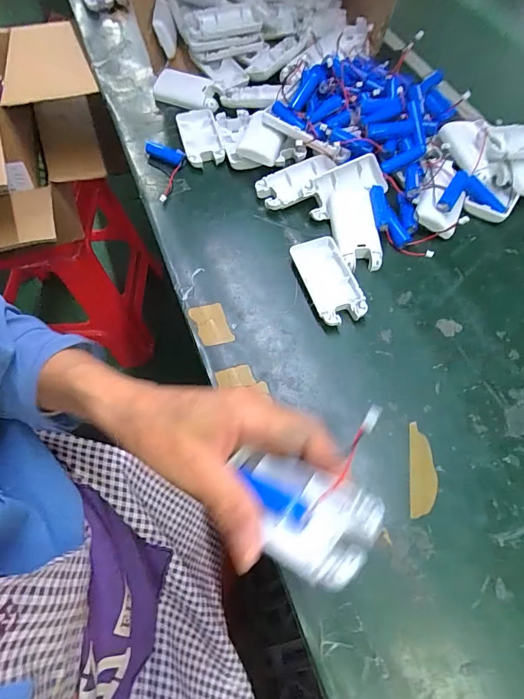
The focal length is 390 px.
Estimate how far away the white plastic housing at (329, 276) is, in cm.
37.2
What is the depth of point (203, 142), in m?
0.460
